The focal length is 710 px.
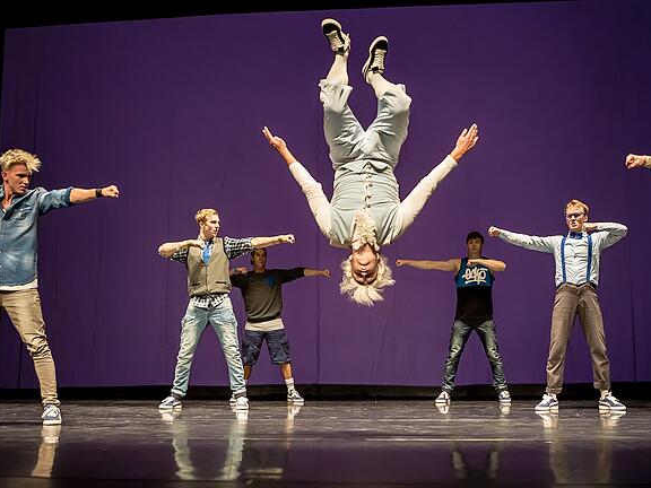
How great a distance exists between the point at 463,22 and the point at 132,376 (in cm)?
460

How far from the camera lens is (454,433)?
3549mm

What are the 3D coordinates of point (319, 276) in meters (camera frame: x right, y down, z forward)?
(-0.06, 0.30, 6.73)

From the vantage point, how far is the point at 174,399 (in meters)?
5.28

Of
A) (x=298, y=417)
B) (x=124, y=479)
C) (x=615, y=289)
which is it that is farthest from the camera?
(x=615, y=289)

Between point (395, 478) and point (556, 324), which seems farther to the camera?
point (556, 324)

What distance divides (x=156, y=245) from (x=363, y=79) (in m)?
2.56

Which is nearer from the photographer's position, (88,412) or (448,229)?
(88,412)

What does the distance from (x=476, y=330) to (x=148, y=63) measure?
407 cm

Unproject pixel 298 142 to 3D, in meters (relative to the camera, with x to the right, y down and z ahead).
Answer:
(-0.26, -0.97, 6.87)

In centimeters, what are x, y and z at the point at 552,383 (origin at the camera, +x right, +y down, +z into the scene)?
(161, 99, 502)

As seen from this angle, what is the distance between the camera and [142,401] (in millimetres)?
6271

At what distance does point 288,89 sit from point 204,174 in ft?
3.80

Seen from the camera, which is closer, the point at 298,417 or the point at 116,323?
the point at 298,417

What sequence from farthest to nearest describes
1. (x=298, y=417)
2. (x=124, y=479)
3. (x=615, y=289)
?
(x=615, y=289) → (x=298, y=417) → (x=124, y=479)

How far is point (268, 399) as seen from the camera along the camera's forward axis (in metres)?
6.63

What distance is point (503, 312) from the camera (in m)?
6.51

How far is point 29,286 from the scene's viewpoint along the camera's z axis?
160 inches

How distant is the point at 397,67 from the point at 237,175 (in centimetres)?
185

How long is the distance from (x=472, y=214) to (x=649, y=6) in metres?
2.52

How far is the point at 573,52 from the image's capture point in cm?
659

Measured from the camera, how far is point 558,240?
5.27 m

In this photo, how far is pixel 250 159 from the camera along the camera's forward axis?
6.89 meters
